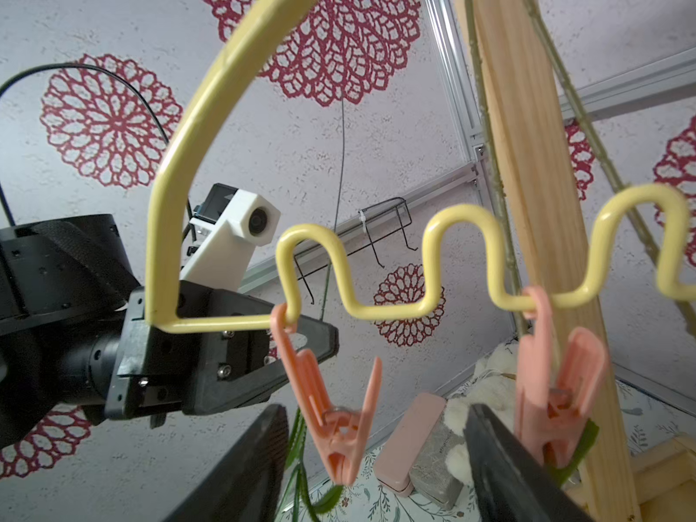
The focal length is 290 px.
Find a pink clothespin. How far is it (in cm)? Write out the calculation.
Location: (552, 412)
Opposite edges: (517, 374), (601, 382)
Span in the image = sqrt((601 - 517)^2 + (382 - 374)^2) = 84 px
Actual span: about 2.8 cm
Distance from the camera = focal length * actual span / span in the image = 290 * 2.8 / 84 = 9.7 cm
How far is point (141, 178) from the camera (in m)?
0.440
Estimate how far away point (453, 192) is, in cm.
61.3
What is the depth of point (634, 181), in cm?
38.5
